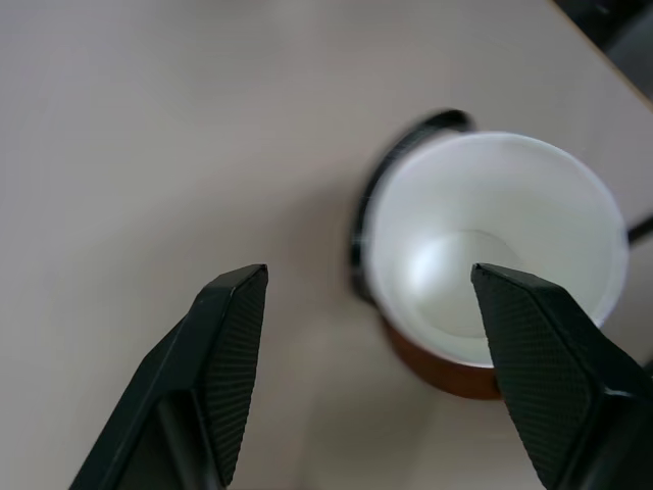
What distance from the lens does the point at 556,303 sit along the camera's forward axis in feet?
0.238

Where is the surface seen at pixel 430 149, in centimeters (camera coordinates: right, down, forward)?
(4.1, -3.9, 16.0)

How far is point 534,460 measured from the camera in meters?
0.075

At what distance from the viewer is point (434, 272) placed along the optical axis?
211 millimetres

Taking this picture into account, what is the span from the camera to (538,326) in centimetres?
7.2

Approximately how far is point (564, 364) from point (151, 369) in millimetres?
67

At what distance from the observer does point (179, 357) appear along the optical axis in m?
0.063

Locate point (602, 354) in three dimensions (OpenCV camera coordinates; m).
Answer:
(0.044, 0.017, 0.063)

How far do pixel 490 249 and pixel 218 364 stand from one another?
174mm

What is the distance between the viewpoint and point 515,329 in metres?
0.081

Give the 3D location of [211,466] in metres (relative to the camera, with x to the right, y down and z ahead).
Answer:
(-0.019, 0.037, 0.067)

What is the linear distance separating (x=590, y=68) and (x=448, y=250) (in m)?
0.144

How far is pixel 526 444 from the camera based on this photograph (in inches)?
3.06

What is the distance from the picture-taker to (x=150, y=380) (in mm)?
61

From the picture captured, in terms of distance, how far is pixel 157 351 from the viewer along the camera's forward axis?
67 mm

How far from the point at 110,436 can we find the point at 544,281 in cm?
8.2
